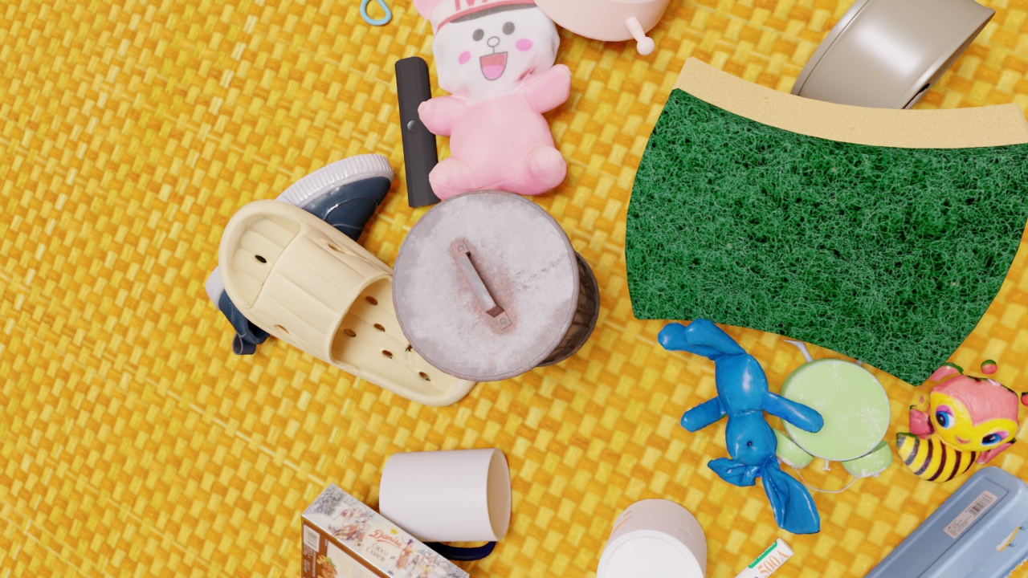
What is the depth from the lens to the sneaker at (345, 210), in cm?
70.2
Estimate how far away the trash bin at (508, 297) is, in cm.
58.0
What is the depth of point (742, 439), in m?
0.544
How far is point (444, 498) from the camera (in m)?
0.624
